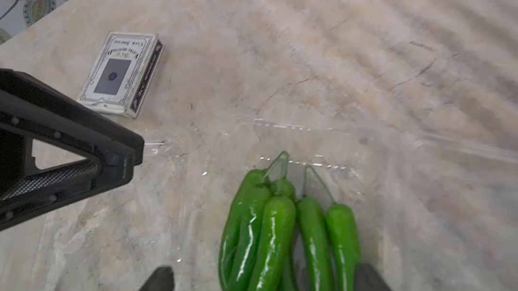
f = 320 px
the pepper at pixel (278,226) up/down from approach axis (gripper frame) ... down by 2.8 in
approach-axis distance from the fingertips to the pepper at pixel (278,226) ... 3.6 in
